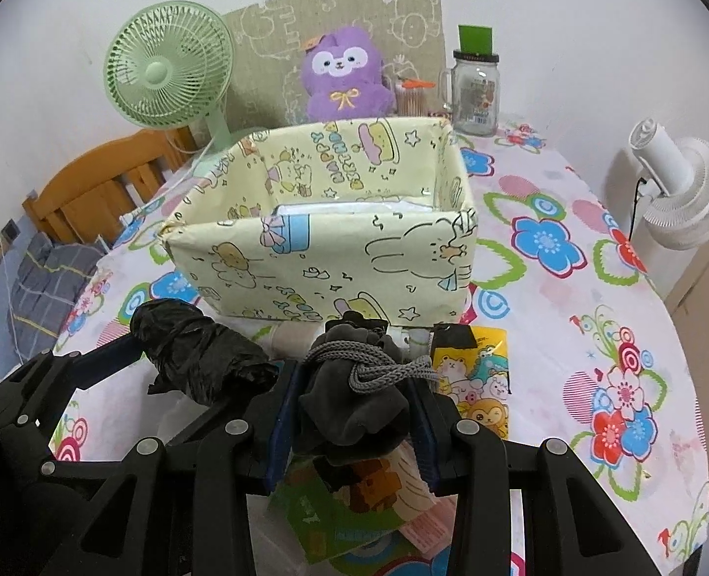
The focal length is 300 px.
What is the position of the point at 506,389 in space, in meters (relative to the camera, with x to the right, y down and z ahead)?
(0.085, 0.056, 0.149)

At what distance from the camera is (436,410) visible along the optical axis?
0.084 meters

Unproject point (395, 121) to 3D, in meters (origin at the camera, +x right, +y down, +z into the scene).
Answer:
(0.036, -0.143, 0.233)

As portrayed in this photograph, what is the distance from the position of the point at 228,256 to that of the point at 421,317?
0.408ft

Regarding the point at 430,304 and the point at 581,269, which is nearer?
the point at 430,304

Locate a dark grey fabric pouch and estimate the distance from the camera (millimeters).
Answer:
(354,409), 94 millimeters

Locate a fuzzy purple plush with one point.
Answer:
(344, 79)

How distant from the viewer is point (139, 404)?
0.635 ft

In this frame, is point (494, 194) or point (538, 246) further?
point (494, 194)

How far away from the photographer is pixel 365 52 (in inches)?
15.05

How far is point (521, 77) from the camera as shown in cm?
41.9

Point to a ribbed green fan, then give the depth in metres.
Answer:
(169,69), 0.271 metres

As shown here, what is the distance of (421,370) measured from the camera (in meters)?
0.103

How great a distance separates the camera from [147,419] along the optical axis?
0.605 feet

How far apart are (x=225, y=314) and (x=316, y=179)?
6.04 inches

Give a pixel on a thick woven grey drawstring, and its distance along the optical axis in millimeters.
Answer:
(368, 367), 104 millimeters

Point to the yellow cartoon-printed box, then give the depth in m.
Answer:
[324,256], 0.159 m

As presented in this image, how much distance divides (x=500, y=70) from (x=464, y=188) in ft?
1.664

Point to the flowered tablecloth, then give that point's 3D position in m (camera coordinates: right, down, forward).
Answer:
(551, 300), at (0.156, 0.010, 0.205)

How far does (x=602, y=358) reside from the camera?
16.4 cm

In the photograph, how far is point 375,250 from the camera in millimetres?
151

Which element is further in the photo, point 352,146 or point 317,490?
point 352,146

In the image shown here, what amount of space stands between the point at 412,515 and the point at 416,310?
11.9 cm
